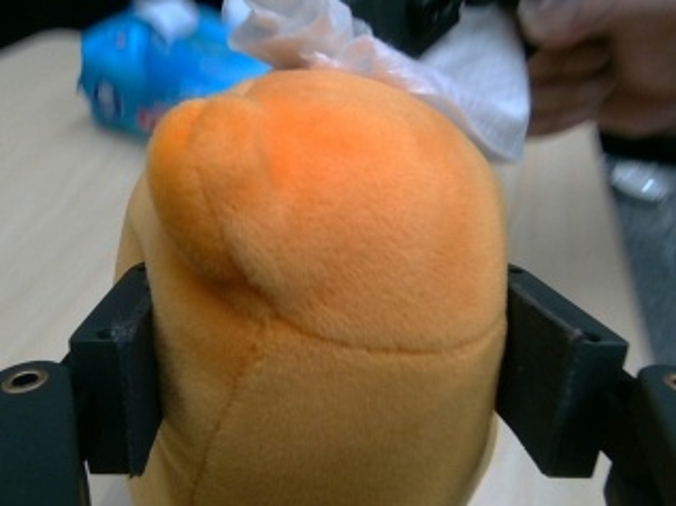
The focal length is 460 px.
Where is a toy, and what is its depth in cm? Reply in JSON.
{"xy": [320, 287], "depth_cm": 6.4}
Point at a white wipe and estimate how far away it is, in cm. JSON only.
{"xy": [470, 71], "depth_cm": 13.4}
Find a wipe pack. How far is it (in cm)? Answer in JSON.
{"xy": [148, 67], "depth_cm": 32.5}
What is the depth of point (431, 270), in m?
0.067
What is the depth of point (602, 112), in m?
0.203
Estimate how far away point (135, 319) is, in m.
0.073
